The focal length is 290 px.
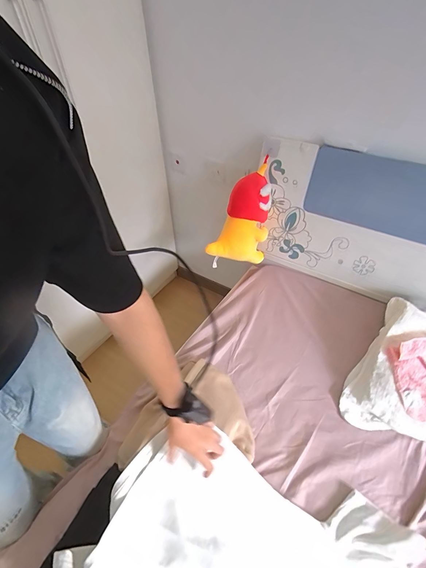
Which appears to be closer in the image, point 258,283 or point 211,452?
point 211,452

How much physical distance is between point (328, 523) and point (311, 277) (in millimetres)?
747

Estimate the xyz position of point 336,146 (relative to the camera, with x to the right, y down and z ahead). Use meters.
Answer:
(0.384, -0.429, 0.899)

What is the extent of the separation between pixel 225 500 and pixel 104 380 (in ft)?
2.868

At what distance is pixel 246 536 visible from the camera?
57.7cm

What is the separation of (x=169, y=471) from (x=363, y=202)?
1081 millimetres

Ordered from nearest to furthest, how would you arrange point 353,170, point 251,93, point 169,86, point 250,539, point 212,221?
point 250,539 → point 251,93 → point 353,170 → point 169,86 → point 212,221

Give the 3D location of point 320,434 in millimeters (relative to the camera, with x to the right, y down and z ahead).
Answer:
(279, 389, 751)

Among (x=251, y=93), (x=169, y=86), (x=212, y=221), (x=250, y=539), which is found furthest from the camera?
(x=212, y=221)

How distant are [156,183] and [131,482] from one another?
126.2 cm

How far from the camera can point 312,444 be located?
2.406 ft

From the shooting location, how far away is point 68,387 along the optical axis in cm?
59.1

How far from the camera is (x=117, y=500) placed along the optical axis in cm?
56.8

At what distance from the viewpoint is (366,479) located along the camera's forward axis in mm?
681

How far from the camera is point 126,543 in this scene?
554mm

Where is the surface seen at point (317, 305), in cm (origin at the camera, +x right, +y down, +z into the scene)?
(40.1, 8.3, 111.4)

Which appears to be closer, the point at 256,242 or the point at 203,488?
the point at 203,488

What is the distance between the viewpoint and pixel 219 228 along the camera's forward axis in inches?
55.44

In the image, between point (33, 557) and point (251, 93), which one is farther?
point (251, 93)

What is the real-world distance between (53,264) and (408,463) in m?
0.882

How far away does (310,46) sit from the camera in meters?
0.466

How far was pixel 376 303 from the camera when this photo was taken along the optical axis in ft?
3.397

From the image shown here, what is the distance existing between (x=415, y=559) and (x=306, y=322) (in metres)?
0.583
